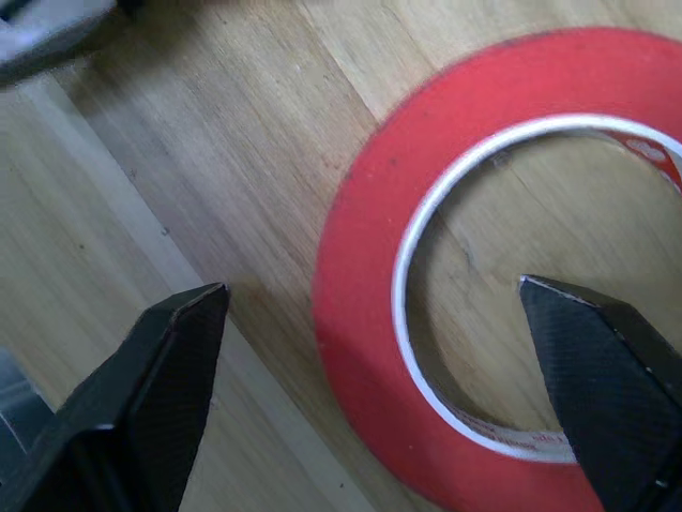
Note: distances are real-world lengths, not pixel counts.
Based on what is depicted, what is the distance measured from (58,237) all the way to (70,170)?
1.7 cm

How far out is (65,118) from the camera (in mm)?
99

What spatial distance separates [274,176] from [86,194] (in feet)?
0.15

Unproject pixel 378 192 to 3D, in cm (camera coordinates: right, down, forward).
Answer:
(0.9, -1.5, 9.8)

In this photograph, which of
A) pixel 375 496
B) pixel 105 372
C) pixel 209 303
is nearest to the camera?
pixel 105 372

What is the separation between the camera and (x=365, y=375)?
4.06 inches

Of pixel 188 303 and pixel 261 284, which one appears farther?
pixel 261 284

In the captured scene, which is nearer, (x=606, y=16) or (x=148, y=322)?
(x=148, y=322)

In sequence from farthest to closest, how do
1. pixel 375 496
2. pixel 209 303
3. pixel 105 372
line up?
pixel 375 496 > pixel 209 303 > pixel 105 372

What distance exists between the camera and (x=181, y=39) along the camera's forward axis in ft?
0.32

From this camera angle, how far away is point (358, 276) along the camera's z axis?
10.0cm

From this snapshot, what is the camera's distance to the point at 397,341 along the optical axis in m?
0.10

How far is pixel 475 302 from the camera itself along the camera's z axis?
104 mm

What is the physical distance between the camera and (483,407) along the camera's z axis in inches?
4.17

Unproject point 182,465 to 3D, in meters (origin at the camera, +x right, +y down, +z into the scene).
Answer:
(-0.027, 0.036, 0.071)

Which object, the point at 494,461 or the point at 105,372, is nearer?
the point at 105,372

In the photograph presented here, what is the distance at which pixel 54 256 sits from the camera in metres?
0.10

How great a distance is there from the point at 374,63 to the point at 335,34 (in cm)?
1.1

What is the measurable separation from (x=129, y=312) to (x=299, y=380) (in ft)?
0.15

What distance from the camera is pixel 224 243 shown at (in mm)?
104

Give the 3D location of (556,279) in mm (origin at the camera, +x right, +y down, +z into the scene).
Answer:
(52, 6, 103)

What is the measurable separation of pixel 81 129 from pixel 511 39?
0.10 metres

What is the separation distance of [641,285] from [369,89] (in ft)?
0.27
